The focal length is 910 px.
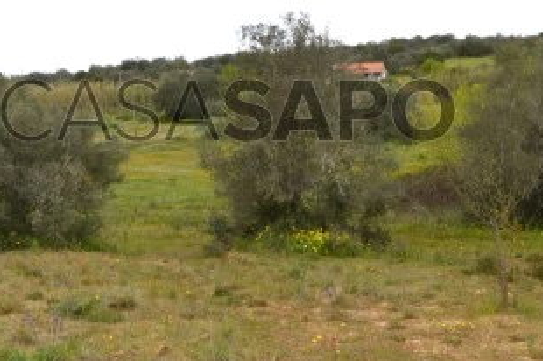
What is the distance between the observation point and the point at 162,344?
11226 mm

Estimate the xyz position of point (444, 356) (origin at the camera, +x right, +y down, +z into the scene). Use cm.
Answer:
(210, 214, 1145)

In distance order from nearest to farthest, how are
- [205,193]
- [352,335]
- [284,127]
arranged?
[352,335] < [284,127] < [205,193]

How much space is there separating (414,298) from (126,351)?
254 inches

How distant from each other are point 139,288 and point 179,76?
45.6 m

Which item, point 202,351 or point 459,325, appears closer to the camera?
point 202,351

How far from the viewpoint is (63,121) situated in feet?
77.3

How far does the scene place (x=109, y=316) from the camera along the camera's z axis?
42.4ft

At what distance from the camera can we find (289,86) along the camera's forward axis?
23.3 meters

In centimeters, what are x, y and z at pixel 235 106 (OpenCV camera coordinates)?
(-94, -195, 2364)

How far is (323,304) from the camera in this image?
49.8ft

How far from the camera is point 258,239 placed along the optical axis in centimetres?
2362

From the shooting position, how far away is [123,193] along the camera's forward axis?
125ft

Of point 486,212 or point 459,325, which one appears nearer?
point 459,325

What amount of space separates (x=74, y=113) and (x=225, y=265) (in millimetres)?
6954

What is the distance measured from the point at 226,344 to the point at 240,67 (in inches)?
538

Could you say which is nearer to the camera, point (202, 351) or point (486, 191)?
point (202, 351)

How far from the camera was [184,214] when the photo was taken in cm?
3091

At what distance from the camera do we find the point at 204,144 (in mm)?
24718

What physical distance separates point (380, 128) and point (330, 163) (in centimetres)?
239

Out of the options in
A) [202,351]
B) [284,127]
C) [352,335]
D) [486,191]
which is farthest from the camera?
[284,127]

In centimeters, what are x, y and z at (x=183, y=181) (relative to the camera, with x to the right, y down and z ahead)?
(-422, 3, 4322)

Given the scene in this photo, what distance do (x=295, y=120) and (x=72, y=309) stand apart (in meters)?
11.0
